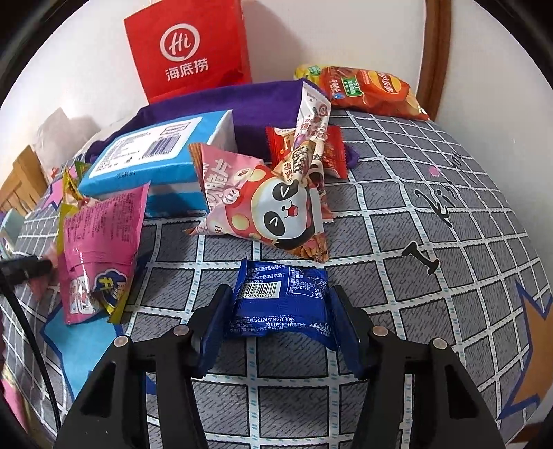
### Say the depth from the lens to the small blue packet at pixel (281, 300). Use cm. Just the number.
10.0

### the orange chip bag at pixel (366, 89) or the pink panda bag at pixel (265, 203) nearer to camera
pink panda bag

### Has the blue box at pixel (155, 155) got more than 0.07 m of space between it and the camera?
yes

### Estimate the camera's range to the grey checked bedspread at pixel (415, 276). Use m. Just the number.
0.122

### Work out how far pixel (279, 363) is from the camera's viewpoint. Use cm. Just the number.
9.8

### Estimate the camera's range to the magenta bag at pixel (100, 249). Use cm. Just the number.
10.2

